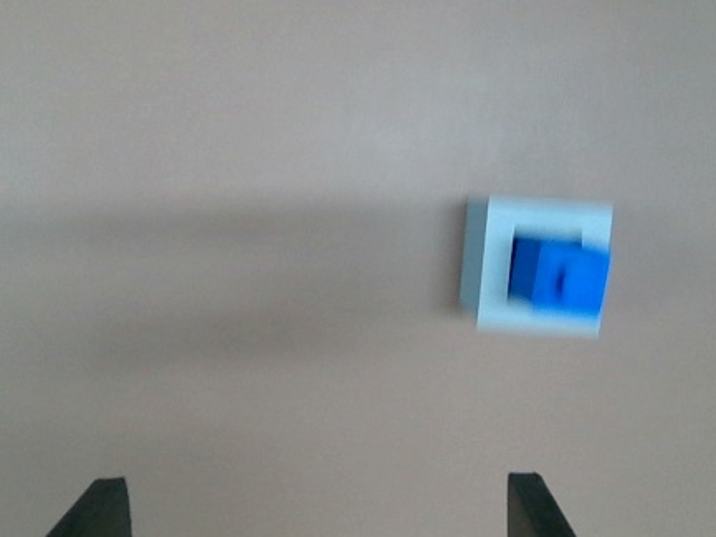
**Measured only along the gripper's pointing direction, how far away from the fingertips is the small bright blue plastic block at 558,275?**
Approximately 25.5 centimeters

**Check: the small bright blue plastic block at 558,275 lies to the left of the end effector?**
No

